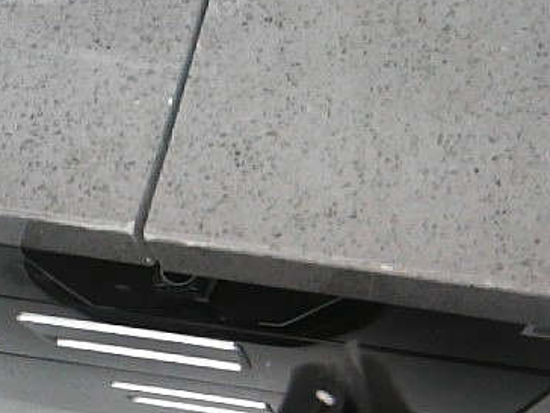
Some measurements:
From where this photo was taken, how far away is the point at [440, 102]? No need to be exact. Its depth is about 31cm.
How far off is the point at [440, 102] from the point at [370, 394]? No need to be exact. Best guess: 23cm.
Is the point at [325, 126] less than 20cm out from the lens? No.
What depth does the camera see the point at [86, 88] at? No need to be exact. Depth: 32cm.
